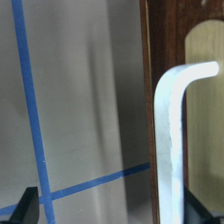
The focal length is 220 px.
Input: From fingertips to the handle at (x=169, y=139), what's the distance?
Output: ~0.067 m.
